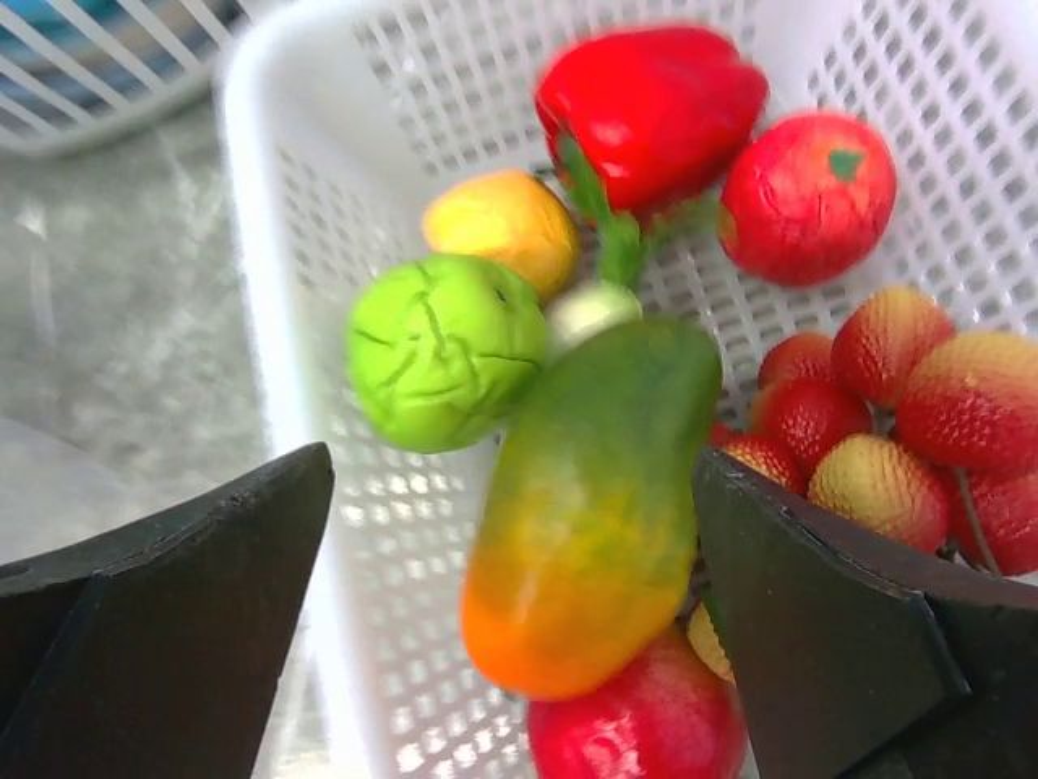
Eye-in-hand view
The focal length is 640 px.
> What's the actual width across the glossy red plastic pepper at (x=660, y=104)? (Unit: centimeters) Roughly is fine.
around 8 centimeters
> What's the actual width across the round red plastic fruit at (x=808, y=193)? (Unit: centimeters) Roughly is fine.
around 6 centimeters
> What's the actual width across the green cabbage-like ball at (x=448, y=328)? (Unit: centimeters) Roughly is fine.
around 7 centimeters
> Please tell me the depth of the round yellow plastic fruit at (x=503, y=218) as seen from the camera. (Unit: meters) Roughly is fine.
around 0.25 meters
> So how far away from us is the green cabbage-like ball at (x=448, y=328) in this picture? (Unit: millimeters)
around 195 millimeters
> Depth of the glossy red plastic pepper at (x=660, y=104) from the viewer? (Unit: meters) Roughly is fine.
around 0.24 meters
